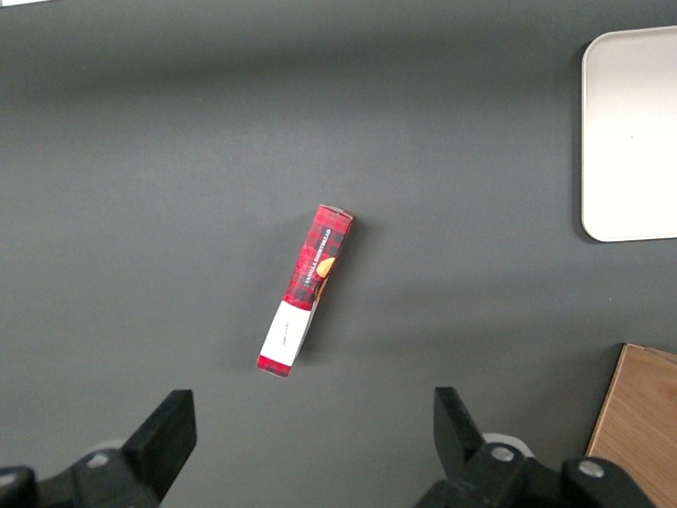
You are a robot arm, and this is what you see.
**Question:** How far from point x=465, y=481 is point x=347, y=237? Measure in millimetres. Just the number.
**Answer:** 476

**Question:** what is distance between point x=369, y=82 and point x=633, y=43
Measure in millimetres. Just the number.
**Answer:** 335

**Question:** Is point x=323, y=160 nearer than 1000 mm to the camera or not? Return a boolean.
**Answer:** true

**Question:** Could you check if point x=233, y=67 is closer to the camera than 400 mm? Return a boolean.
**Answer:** false

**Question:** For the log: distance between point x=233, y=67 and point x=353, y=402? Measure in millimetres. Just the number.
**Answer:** 487

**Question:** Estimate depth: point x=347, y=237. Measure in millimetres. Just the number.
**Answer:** 557

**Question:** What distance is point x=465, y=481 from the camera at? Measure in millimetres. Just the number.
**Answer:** 87

